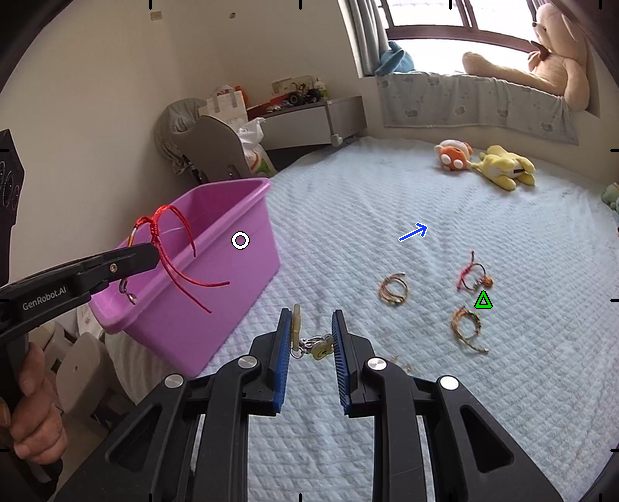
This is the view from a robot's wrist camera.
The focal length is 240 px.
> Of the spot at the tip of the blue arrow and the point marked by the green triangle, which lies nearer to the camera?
point marked by the green triangle
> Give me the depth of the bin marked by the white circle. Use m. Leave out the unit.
0.361
